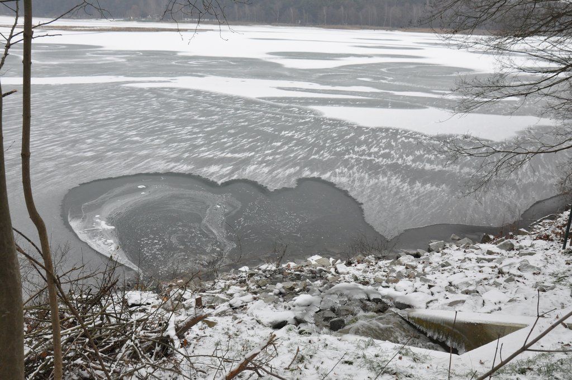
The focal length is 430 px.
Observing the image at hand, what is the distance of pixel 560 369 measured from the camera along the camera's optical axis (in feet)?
9.55

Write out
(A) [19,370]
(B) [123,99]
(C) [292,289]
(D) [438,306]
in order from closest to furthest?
1. (A) [19,370]
2. (D) [438,306]
3. (C) [292,289]
4. (B) [123,99]

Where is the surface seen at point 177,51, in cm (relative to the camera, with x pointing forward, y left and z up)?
(3159, 800, 1024)

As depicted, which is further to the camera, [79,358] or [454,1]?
[454,1]

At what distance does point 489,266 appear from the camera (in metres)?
5.84

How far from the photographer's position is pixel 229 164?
1090 cm

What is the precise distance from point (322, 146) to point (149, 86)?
10.2 meters

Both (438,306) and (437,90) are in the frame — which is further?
(437,90)

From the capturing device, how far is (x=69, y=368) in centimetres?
262

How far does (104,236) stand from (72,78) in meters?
15.2

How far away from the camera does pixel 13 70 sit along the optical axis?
20516 millimetres

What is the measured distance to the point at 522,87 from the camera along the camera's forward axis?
54.5ft

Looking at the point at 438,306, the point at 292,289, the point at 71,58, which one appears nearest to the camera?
the point at 438,306

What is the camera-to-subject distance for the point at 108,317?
305 centimetres

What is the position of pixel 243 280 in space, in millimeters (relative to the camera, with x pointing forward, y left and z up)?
(6262, 619, -1332)

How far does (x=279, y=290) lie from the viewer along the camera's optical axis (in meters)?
5.48

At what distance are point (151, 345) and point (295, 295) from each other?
262cm

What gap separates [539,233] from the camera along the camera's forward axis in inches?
306

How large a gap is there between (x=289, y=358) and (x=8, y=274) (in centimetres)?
235

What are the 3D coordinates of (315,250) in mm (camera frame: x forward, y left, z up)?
(7723, -541, -1097)

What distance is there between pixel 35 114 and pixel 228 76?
9428 millimetres

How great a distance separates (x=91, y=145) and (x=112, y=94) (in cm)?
631

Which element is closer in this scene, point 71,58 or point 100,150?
point 100,150
